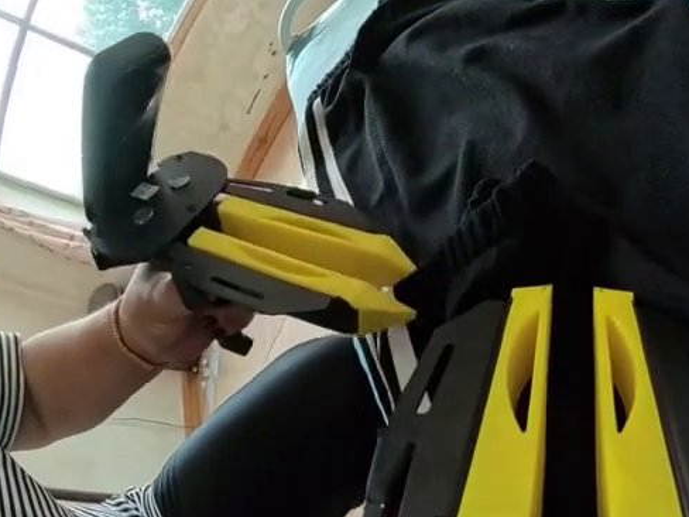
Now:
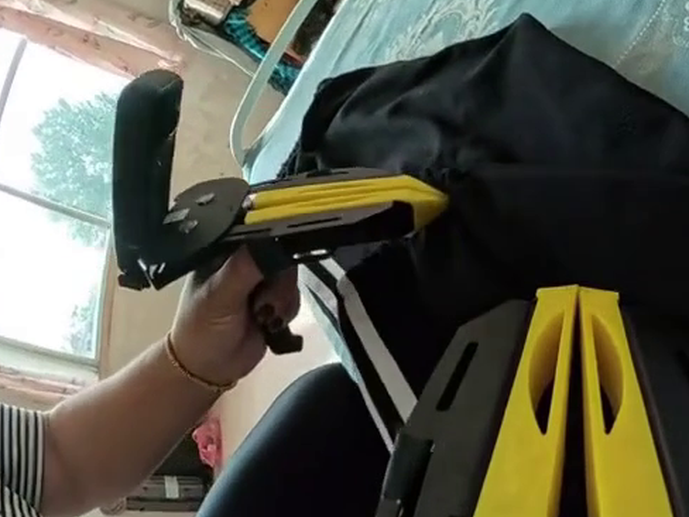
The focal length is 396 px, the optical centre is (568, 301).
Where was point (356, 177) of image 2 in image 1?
moved
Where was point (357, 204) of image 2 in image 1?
moved
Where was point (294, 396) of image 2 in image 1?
[288, 364]
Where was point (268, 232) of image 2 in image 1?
moved
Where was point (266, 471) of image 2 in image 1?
[251, 438]
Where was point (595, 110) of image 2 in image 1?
out of view
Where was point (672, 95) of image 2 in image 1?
out of view
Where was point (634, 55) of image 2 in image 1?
out of view
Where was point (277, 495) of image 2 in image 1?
[260, 466]
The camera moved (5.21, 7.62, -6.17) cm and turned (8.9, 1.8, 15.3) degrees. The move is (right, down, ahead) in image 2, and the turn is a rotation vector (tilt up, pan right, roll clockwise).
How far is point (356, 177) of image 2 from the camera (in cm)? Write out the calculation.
In image 1: it moved, so can't triangulate
Depth ≈ 19.9 cm
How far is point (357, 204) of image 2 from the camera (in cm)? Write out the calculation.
In image 1: it moved, so can't triangulate
Depth ≈ 18.4 cm
